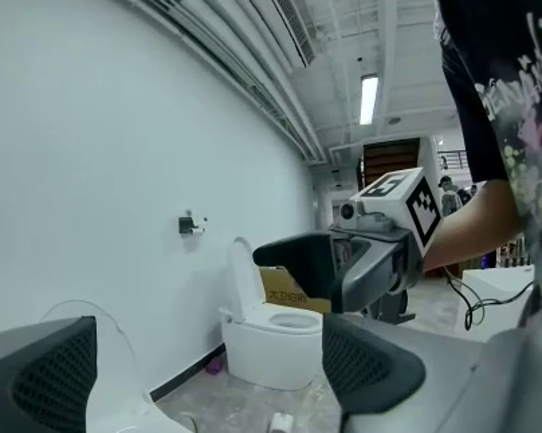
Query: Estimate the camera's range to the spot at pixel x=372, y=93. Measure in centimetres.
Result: 222.0
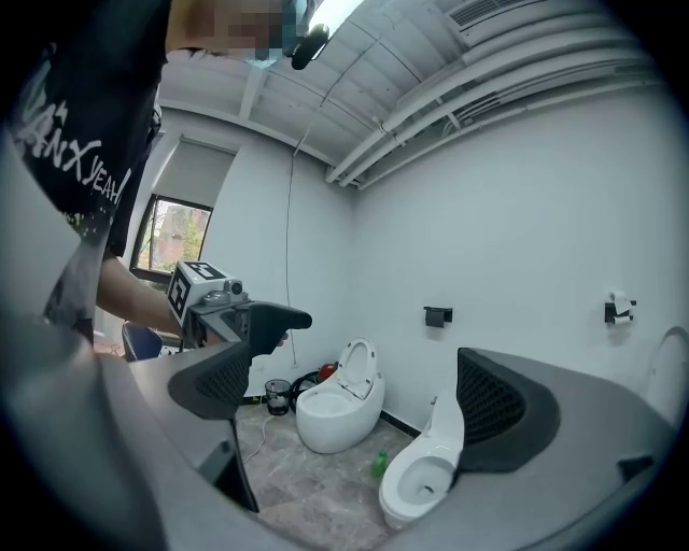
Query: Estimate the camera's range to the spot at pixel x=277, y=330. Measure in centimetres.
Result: 22.5
